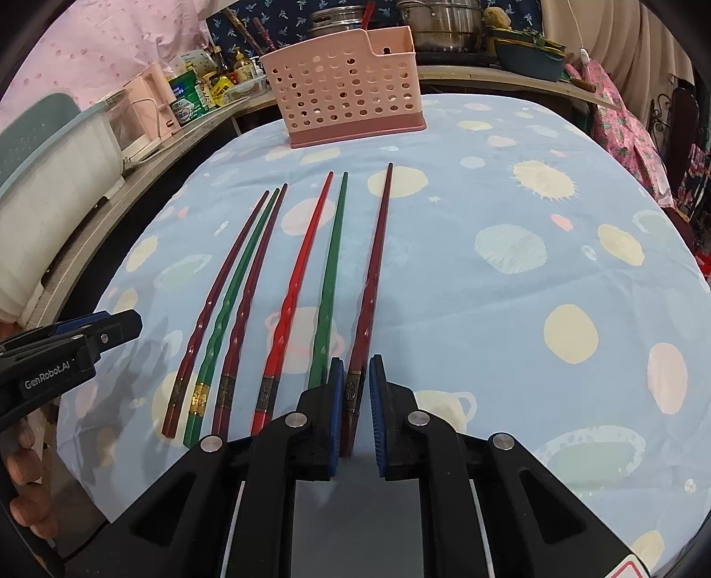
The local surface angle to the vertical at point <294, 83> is 1°.
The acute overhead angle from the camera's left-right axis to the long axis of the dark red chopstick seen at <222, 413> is 80°.
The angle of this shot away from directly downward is 40°.
